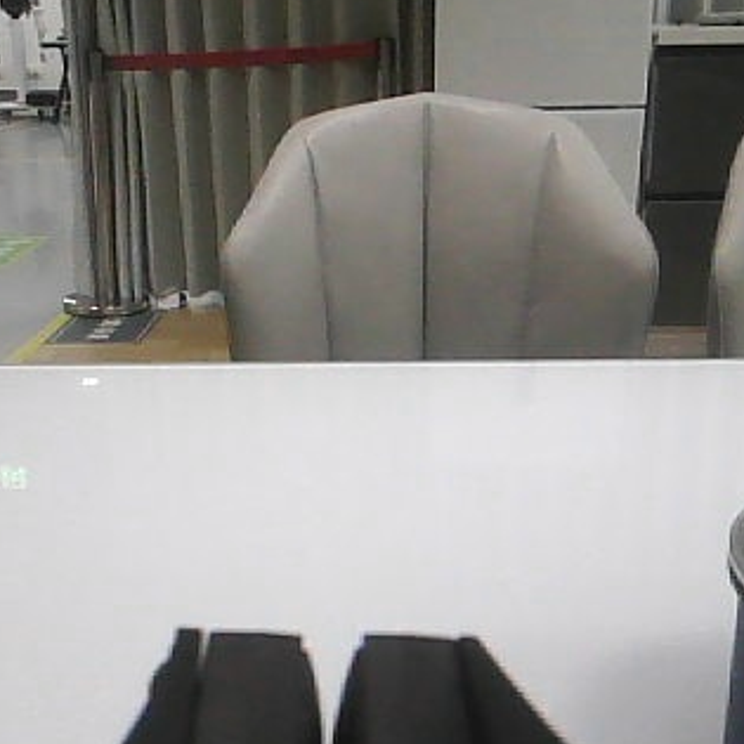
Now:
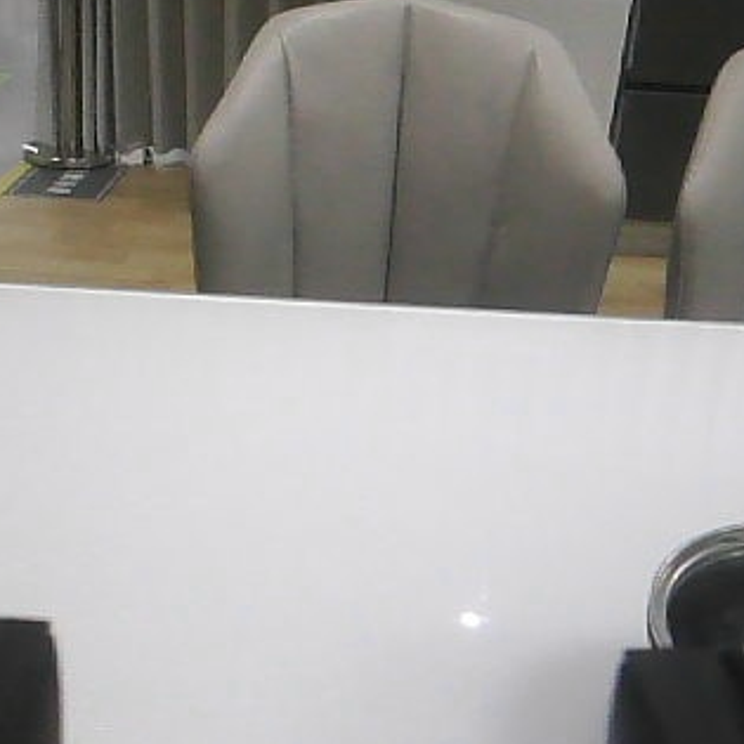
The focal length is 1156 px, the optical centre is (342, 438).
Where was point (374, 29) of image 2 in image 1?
[394, 126]
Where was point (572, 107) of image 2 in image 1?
[596, 182]
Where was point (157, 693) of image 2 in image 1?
hidden
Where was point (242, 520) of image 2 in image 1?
[288, 550]
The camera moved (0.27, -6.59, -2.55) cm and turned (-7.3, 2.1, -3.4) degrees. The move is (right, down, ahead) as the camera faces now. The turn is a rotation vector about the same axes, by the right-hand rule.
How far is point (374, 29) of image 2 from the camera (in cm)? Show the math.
In image 1: (394, 126)
Lens distortion: small
With the camera's turn undone = (394, 126) rotated by (7.3, -2.1, 3.4) degrees = (377, -35)
Parallax in y = -35 − 29 = -64 px
Pixels from centre = -35 − 438 = -473 px
Depth = (focal length × move down − pixels from centre × move ahead) / parallax = (1156 × (-6.59) − (-473) × (-2.55)) / (-64) = (-7618.04 − 1206.15) / (-64) = -8824.19 / (-64) = 137.9 cm
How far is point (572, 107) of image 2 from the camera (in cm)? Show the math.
In image 1: (596, 182)
Lens distortion: small
With the camera's turn undone = (596, 182) rotated by (7.3, -2.1, 3.4) degrees = (580, 40)
Parallax in y = 40 − 107 = -67 px
Pixels from centre = 40 − 438 = -398 px
Depth = (focal length × move down − pixels from centre × move ahead) / parallax = (1156 × (-6.59) − (-398) × (-2.55)) / (-67) = (-7618.04 − 1014.9) / (-67) = -8632.94 / (-67) = 128.8 cm
